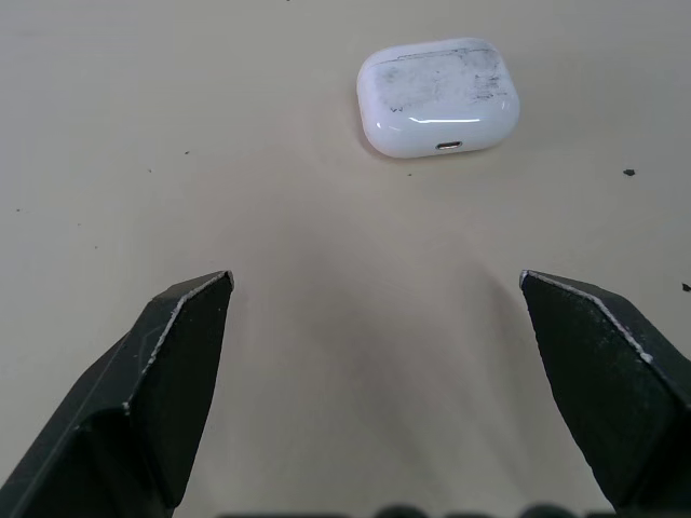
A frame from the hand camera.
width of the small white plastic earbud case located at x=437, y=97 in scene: 4.7 centimeters
